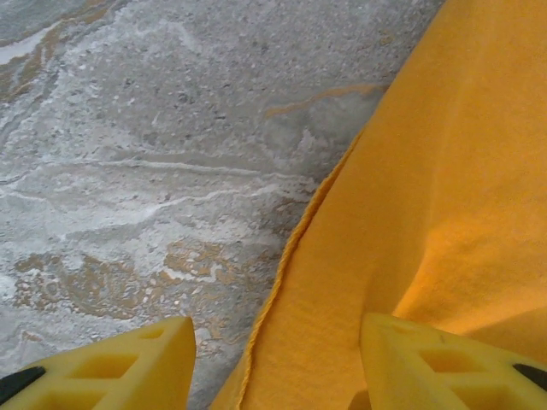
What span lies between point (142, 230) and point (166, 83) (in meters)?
0.06

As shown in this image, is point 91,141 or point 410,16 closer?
point 410,16

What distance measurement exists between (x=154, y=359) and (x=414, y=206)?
88 millimetres

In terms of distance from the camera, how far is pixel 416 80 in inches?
4.13

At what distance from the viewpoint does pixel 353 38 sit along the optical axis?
0.11m

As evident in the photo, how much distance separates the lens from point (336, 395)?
11.5 centimetres

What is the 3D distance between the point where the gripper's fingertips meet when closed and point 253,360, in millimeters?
31

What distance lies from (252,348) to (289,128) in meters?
0.08

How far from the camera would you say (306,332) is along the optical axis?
11.2 centimetres

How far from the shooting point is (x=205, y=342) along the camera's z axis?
5.47 inches

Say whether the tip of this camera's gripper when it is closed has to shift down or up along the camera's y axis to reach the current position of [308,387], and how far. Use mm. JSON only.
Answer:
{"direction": "down", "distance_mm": 28}

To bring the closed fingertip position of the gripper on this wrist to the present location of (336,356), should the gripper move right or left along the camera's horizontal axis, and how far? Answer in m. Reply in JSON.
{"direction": "right", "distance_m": 0.020}

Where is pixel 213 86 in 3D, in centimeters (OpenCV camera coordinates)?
(-2.2, -4.3, 12.1)

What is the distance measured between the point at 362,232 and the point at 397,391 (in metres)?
0.05

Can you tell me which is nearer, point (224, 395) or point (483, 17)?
point (483, 17)

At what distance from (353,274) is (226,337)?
0.06m

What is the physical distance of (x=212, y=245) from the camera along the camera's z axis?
131mm

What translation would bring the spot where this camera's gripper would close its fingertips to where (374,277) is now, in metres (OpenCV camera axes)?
(0.032, -0.012, 0.017)

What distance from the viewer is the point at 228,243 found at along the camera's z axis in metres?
0.13

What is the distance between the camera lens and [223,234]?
0.13 metres

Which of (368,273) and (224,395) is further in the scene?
(224,395)

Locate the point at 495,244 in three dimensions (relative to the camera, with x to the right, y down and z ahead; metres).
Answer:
(0.076, 0.014, 0.114)

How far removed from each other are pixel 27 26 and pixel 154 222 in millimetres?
88

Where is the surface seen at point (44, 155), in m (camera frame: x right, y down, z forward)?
(-0.093, -0.020, 0.133)

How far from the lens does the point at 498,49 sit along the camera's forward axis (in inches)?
4.10
